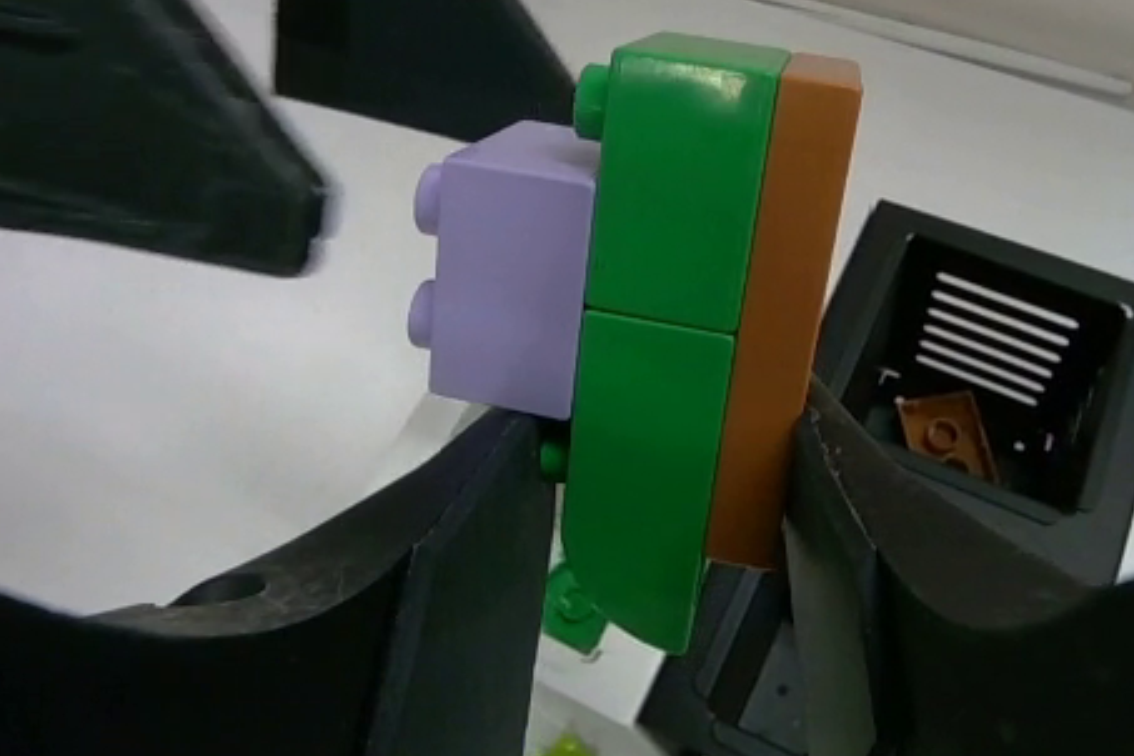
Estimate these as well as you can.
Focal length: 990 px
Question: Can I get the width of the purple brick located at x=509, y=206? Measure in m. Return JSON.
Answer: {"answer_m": 0.018}

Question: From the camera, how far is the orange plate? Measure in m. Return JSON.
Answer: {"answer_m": 0.110}

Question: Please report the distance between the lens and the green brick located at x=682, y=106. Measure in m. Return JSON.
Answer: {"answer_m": 0.113}

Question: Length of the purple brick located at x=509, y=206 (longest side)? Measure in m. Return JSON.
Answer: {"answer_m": 0.037}

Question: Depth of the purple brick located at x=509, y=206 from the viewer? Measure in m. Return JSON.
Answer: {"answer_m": 0.120}

